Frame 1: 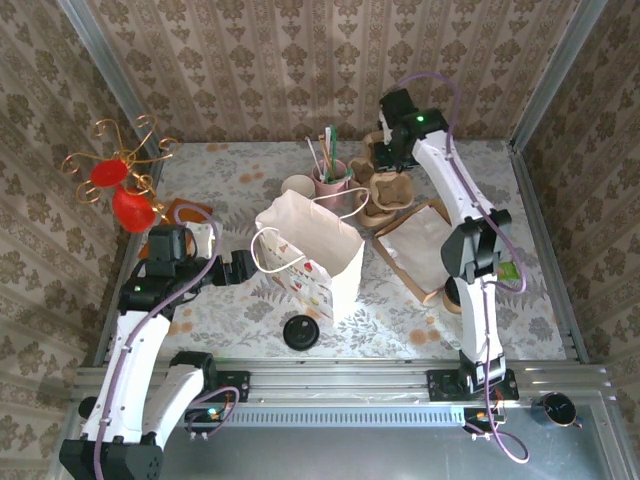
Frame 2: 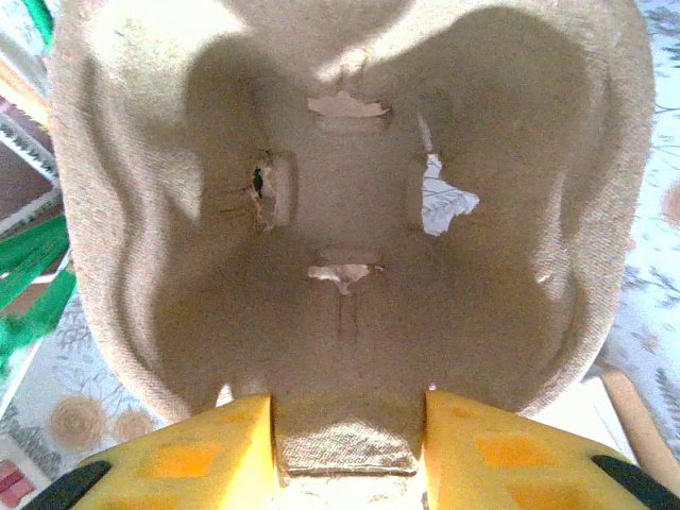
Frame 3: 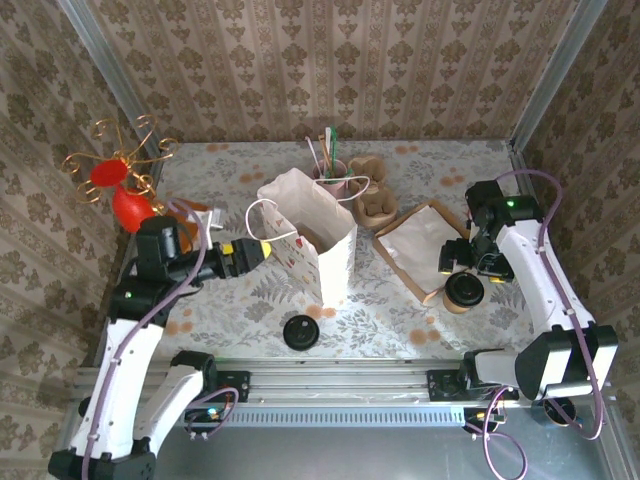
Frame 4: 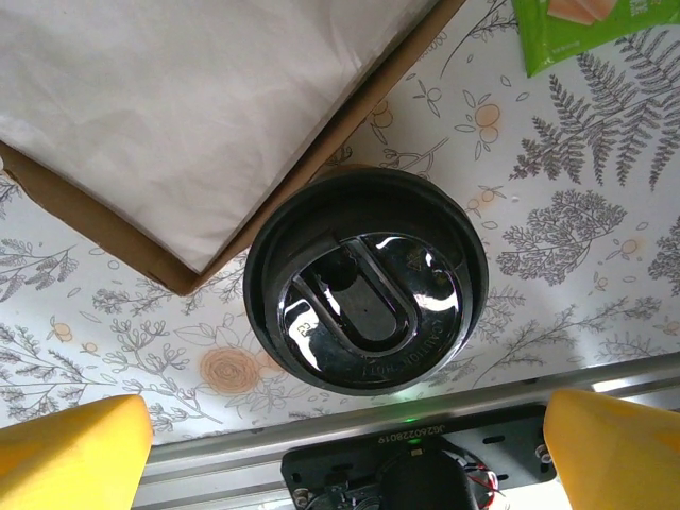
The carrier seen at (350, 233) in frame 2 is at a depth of 120 mm.
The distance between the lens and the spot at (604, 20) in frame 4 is 191 mm.
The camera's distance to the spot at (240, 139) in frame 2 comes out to 106 mm.
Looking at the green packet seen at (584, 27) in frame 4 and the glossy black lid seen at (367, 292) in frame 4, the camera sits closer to the glossy black lid.
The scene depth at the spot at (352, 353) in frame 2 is 96 mm.
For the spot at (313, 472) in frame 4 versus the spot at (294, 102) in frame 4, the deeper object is the spot at (313, 472) in frame 4.
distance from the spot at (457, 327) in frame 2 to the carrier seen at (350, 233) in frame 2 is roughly 40 mm
